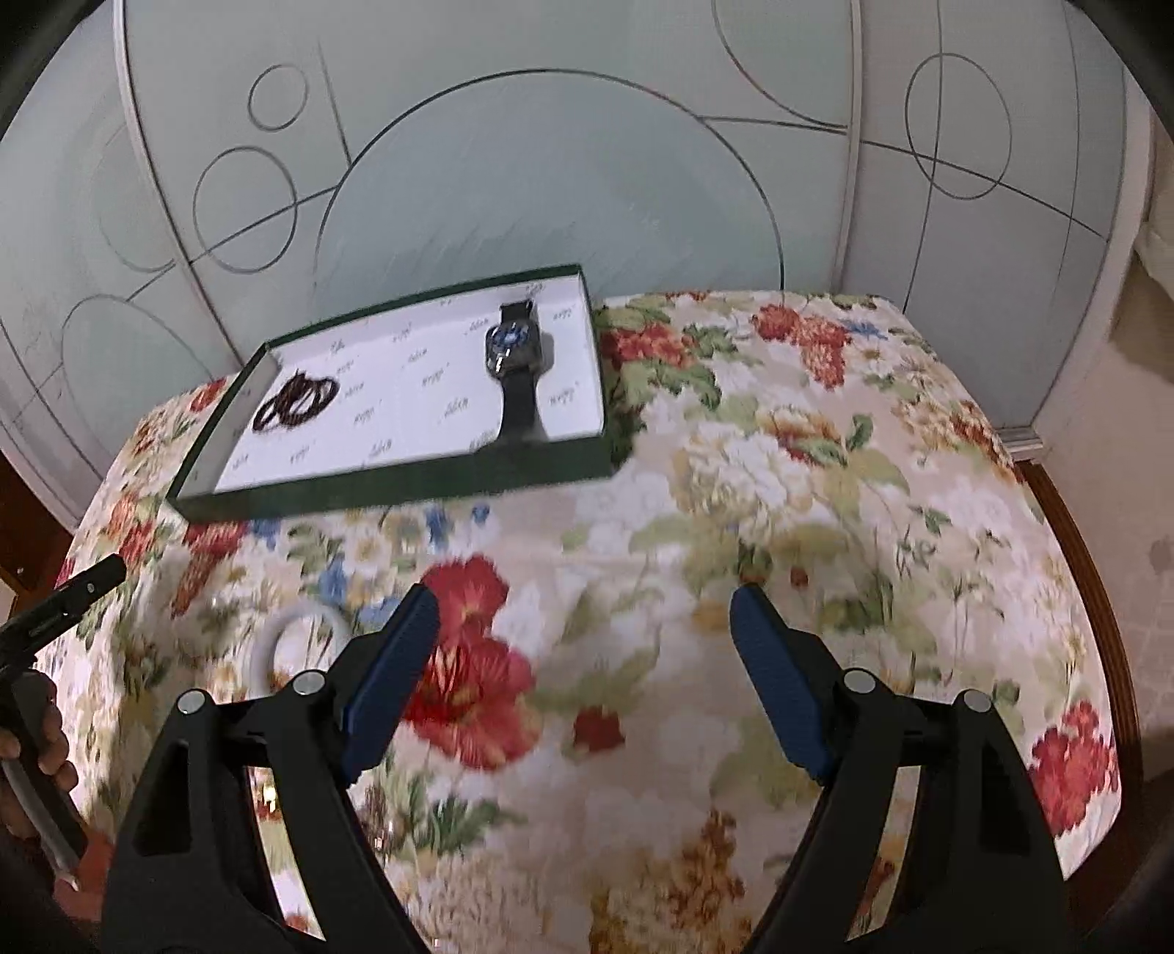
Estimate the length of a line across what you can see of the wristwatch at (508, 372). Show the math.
Actual size ~ 3.5 cm
Edges: (490, 374), (542, 369)
Apparent size = sqrt((542 - 490)**2 + (374 - 369)**2) = 52 px
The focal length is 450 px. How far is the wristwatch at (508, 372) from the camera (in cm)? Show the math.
Depth = focal length * actual size / apparent size = 450 * 3.5 / 52 = 30.3 cm
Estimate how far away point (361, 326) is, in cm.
36.3
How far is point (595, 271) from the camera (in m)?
0.397
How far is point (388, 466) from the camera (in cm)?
21.6
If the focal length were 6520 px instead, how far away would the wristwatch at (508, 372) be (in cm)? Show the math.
Depth = focal length * actual size / apparent size = 6520 * 3.5 / 52 = 438.8 cm
